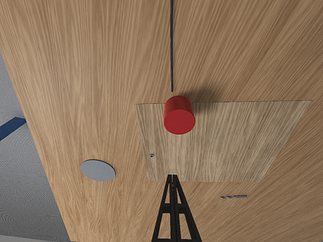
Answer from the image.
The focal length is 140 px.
Q1. Camera-wise, the cylinder at x=179, y=115 or the coaster at x=98, y=169, which is closer?
A1. cylinder

Q2. Depth of the surface at x=246, y=240 from the viewer (cm)? Leave out the unit.
A2. 69.1

Q3. Find which of the surface at x=76, y=200 and the surface at x=253, y=66 lies farther from the camera.
A3. surface at x=76, y=200

Q4. Work out how far the surface at x=126, y=45 is from the camera's viewpoint. Give it in cm. Leave out the unit.
A4. 22.4

Q5. At what distance from the camera does the surface at x=315, y=1 appear (cm)? Leave out the unit.
A5. 18.5

Q6. How far is the surface at x=204, y=158 from me, looking through this camera (cm)? Leave out the unit.
A6. 36.4

Q7. Along the viewing direction, how far away is the surface at x=210, y=131 (cm)? Leave out the unit.
A7. 31.4

Q8. dist the cylinder at x=179, y=115 to the coaster at x=98, y=169 (cm)? Leave out the unit.
A8. 30.9

